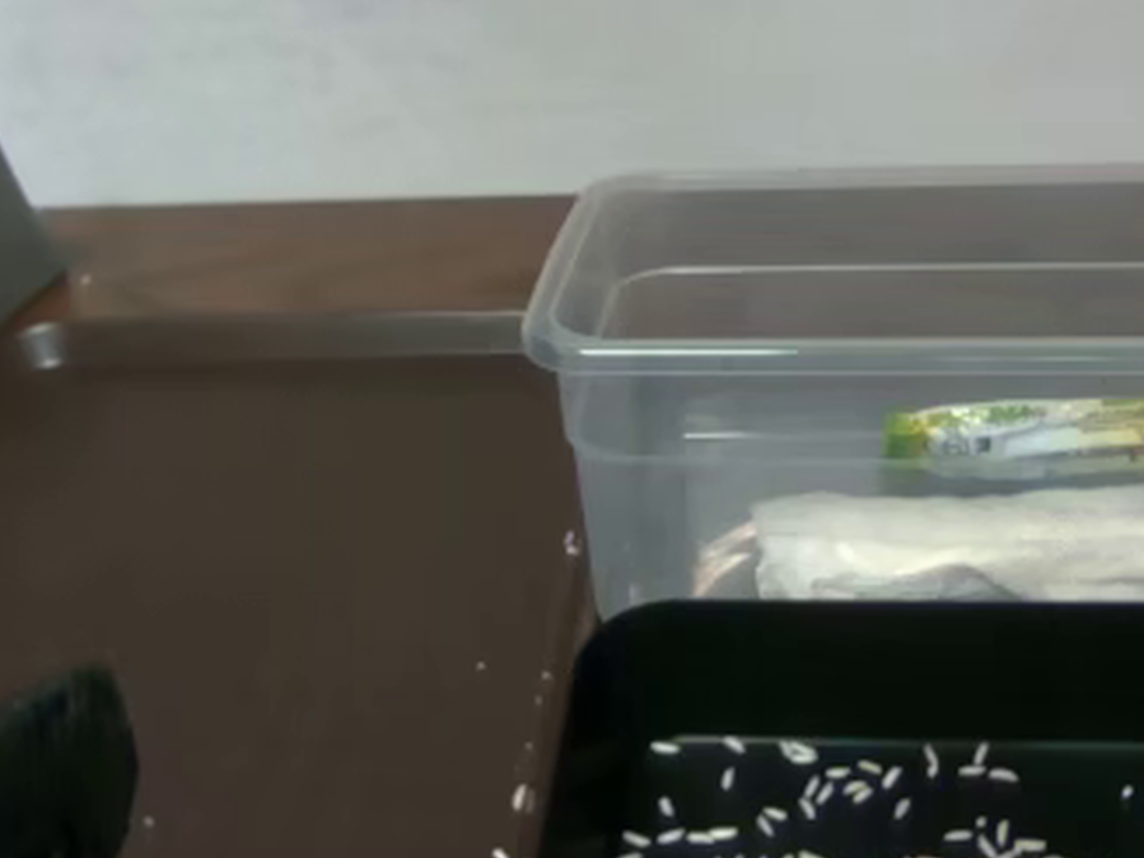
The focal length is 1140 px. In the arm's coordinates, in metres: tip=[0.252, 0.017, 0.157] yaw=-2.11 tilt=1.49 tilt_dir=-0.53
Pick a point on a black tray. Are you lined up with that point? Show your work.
Black tray: at (1110, 695)
Going straight down, the gripper lands: below the image
Gap right in the image ≈ 0.095 m
Gap up in the image ≈ 0.144 m
Image right, in the arm's axes = (cos(yaw), sin(yaw)) = (cos(-2.11), sin(-2.11)) = (-0.513, -0.858)
Image up, in the arm's axes = (-sin(yaw), cos(yaw)) = (0.858, -0.513)
Move = gap right × image right + gap up × image up = 0.095 × (-0.513, -0.858) + 0.144 × (0.858, -0.513) = (0.075, -0.155) m
Goal = tip + move = (0.252, 0.017) + (0.075, -0.155) = (0.327, -0.138) m
Length of the move = √(0.075² + (-0.155)²) = 0.172 m
Lined up (within 0.02 m)? 0.172 ≥ 0.02, so no
